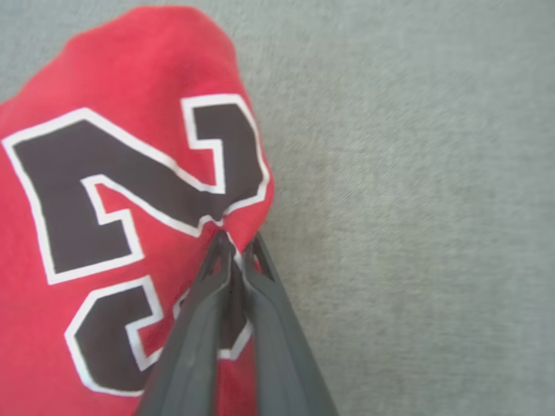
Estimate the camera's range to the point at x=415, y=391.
10.7 centimetres
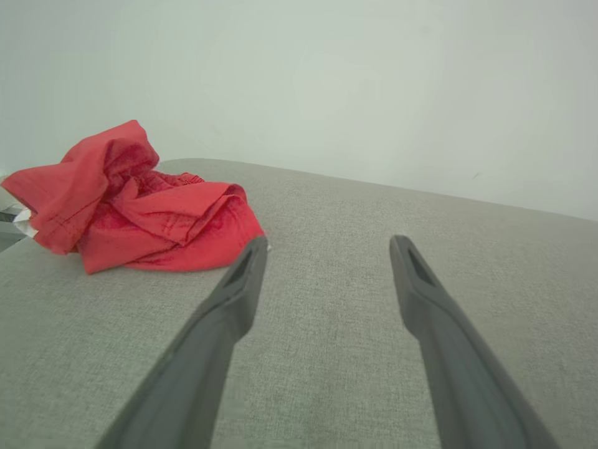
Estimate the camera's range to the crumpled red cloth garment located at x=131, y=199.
25.5 centimetres
